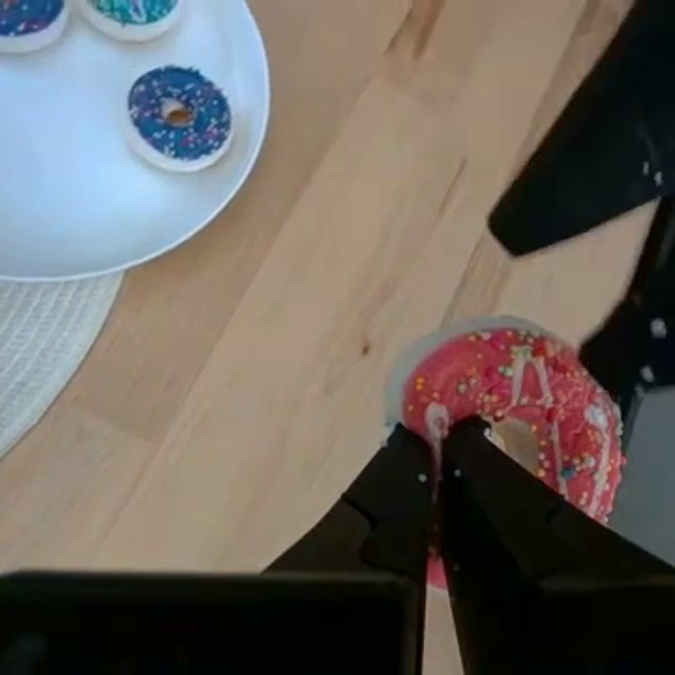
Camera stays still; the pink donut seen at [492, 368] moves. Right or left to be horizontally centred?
left
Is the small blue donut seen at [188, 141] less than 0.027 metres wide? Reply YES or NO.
NO
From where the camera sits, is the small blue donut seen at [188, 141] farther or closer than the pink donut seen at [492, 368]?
farther
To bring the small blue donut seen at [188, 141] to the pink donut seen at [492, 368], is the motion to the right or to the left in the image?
right
